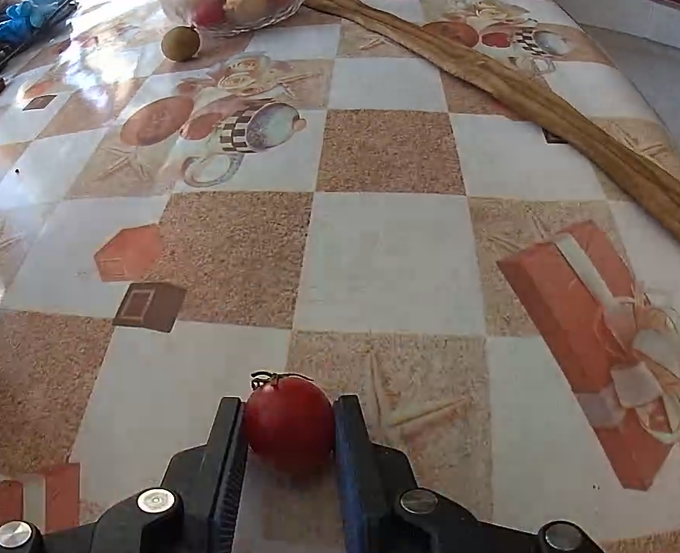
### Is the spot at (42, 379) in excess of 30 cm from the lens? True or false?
False.

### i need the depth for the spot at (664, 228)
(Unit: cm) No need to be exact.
About 16 cm.

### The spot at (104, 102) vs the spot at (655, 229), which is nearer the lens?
The spot at (655, 229).

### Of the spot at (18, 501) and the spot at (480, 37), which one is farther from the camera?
The spot at (480, 37).

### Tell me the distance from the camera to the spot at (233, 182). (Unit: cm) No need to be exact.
About 20 cm.

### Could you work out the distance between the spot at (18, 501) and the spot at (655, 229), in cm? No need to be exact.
About 25 cm.

